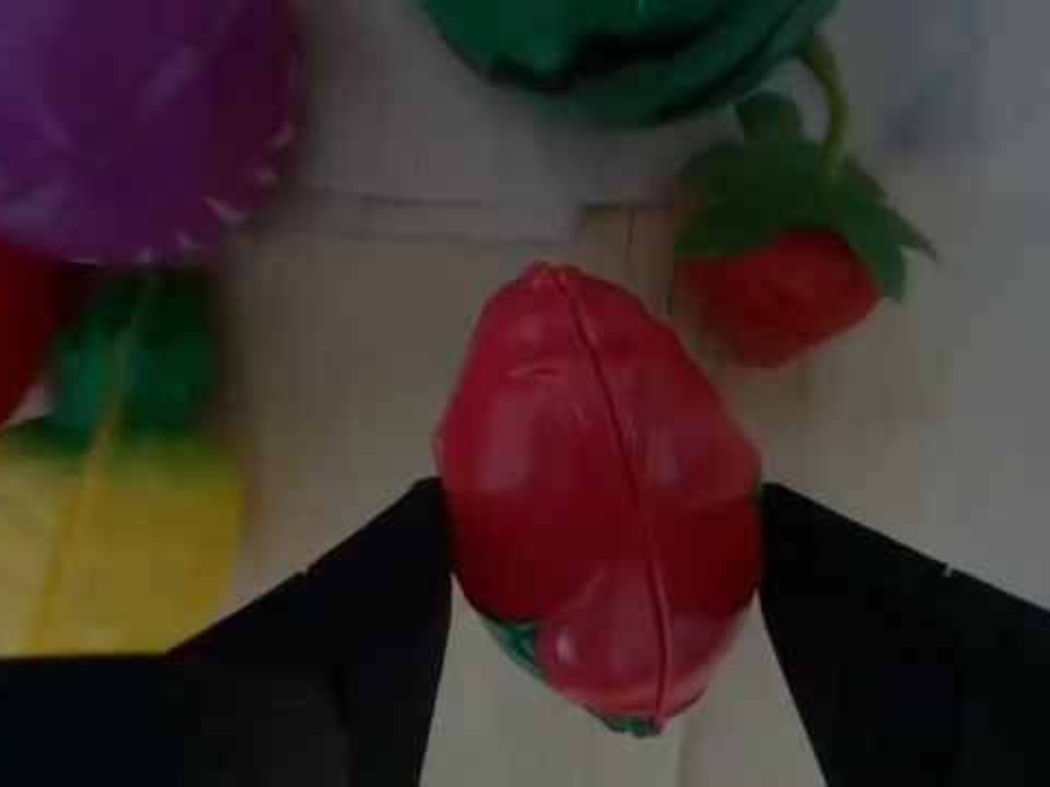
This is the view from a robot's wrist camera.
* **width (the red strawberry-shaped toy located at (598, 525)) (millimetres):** 43
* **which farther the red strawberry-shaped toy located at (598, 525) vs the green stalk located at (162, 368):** green stalk
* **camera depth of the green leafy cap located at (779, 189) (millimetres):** 101
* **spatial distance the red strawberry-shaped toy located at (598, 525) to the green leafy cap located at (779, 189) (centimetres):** 5.5
